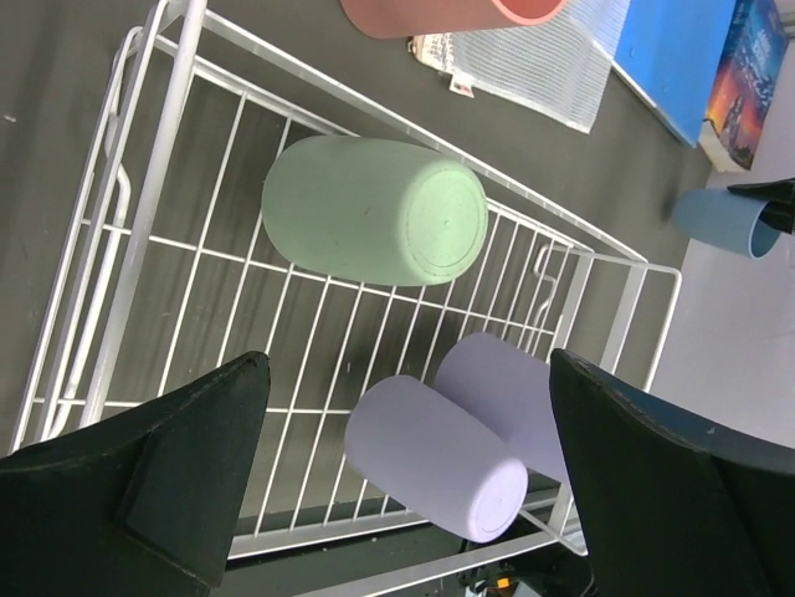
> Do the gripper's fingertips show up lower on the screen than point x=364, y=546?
No.
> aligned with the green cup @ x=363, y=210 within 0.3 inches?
no
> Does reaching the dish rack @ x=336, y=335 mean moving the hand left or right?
Should be left.
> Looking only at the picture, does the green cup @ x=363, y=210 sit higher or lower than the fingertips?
The green cup @ x=363, y=210 is higher in the picture.
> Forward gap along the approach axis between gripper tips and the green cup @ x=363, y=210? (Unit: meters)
0.074 meters along the approach axis.
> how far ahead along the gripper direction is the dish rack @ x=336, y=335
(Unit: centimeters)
Estimated 13.2 centimeters.
